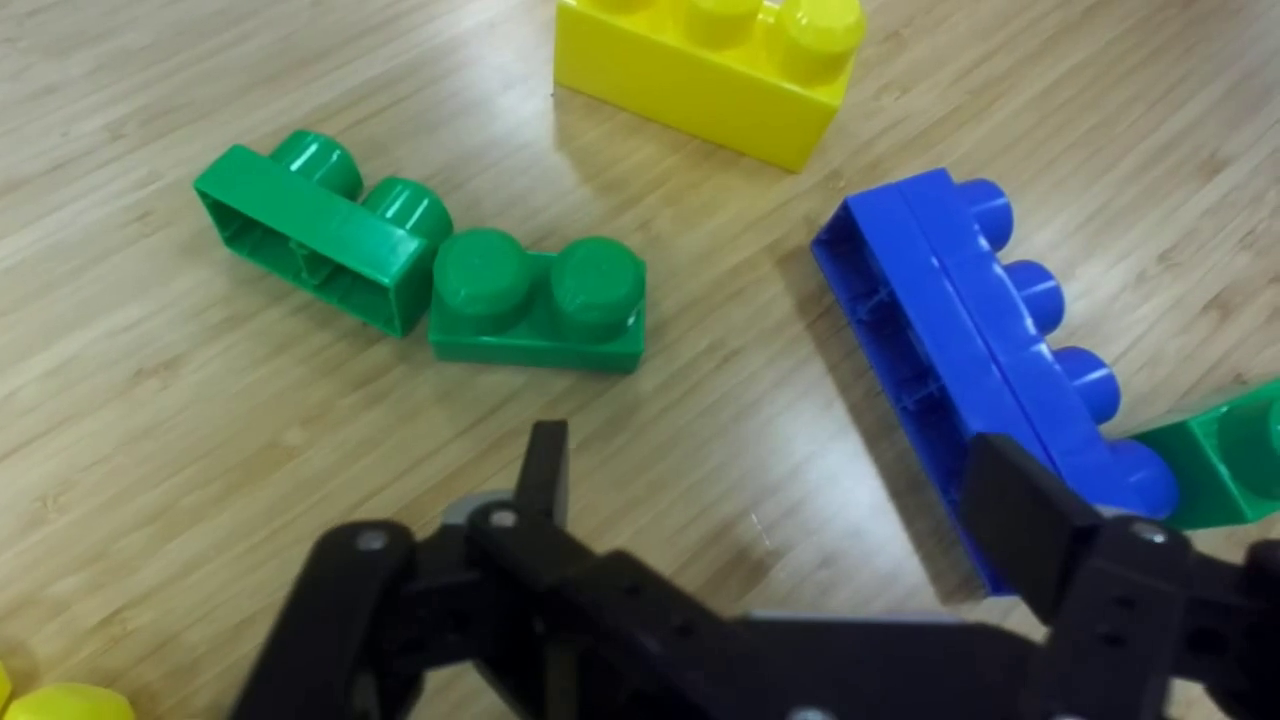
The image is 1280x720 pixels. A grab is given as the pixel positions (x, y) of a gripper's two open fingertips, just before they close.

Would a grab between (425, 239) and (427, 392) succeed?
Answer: No

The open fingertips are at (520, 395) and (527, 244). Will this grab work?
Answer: Yes

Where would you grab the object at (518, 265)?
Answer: [[532, 396], [545, 246]]

